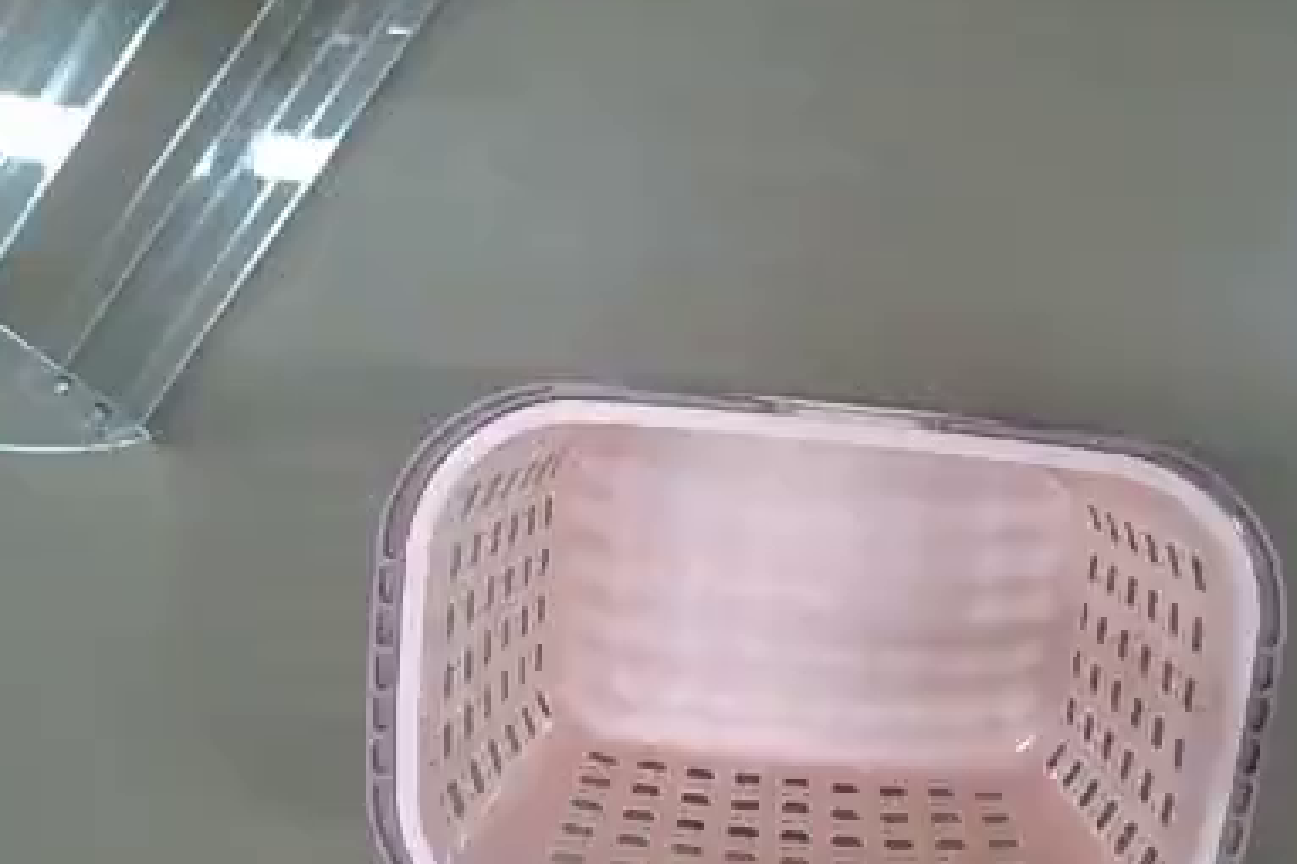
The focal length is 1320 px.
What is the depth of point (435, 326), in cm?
58.1
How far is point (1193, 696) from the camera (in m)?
0.467
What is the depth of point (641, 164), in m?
0.568
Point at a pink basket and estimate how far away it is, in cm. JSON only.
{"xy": [756, 686], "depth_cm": 61.3}
